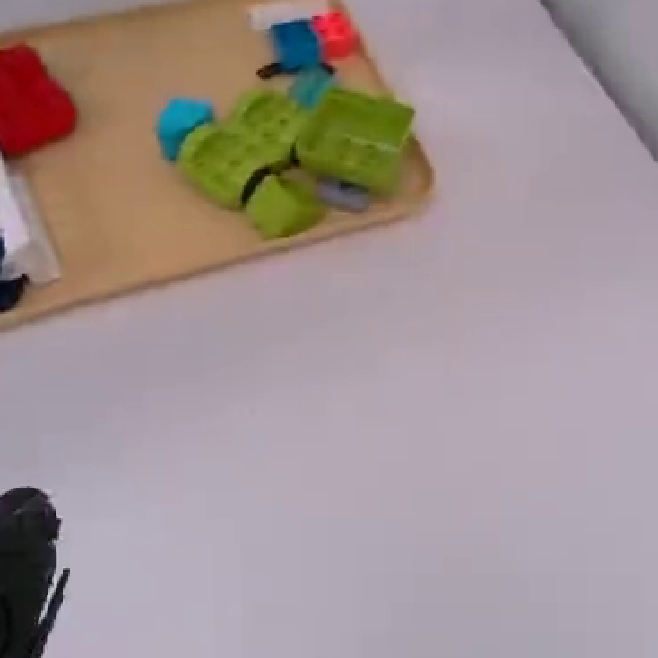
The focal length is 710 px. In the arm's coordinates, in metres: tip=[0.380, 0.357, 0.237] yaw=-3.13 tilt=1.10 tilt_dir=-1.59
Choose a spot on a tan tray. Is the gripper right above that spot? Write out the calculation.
Tan tray: pixel (128, 223)
Where the gripper would land: below the picture
Error right in the picture ~ -0.158 m
Error up in the picture ~ 0.268 m
Picture right, in the arm's axes = (cos(yaw), sin(yaw)) = (cos(-3.13), sin(-3.13)) = (-1.000, -0.012)
Picture up, in the arm's axes = (-sin(yaw), cos(yaw)) = (0.012, -1.000)
Move = error right * picture right + error up * picture up = -0.158 * (-1.000, -0.012) + 0.268 * (0.012, -1.000) = (0.161, -0.266) m
Goal = tip + move = (0.380, 0.357) + (0.161, -0.266) = (0.541, 0.091) m
Length of the move = sqrt(0.161**2 + (-0.266)**2) = 0.311 m
Lined up (within 0.02 m)? 0.311 >= 0.02, so no
